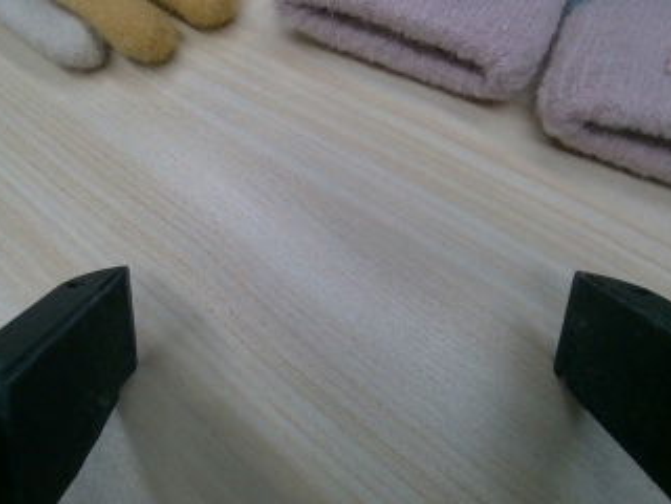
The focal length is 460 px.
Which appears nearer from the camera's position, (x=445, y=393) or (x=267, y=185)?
(x=445, y=393)

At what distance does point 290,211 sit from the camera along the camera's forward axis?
11.6cm

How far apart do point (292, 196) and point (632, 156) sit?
3.47 inches

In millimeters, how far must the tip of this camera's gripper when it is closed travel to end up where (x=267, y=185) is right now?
30

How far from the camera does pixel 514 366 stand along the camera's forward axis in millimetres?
102

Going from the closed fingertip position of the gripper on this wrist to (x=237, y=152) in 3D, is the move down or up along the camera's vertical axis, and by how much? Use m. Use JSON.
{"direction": "up", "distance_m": 0.034}

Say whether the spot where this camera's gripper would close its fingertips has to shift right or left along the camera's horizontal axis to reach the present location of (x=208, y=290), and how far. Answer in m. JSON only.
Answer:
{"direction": "left", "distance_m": 0.029}

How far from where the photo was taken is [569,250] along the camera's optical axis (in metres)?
0.12

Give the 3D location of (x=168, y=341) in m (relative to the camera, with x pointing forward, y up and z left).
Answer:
(0.099, -0.020, 0.037)

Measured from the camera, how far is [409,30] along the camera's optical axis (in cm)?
12.6

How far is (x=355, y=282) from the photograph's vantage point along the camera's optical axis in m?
0.11

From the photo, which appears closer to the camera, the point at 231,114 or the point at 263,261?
the point at 263,261

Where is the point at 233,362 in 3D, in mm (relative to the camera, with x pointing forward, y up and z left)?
(98, -24, 22)

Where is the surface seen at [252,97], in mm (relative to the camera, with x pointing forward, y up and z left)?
(133, 45, 25)

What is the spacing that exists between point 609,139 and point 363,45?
7.1 cm

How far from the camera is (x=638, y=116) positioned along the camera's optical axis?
0.11 meters

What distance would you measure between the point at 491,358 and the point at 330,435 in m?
0.04

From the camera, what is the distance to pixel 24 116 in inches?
4.89

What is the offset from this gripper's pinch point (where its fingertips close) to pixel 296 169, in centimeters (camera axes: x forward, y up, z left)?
(0.9, 2.9, 1.0)

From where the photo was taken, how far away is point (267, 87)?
0.14m

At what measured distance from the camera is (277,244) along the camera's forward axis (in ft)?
0.36

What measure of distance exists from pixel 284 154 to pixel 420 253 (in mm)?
45

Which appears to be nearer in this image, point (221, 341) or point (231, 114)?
point (221, 341)

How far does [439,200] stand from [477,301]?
28 millimetres
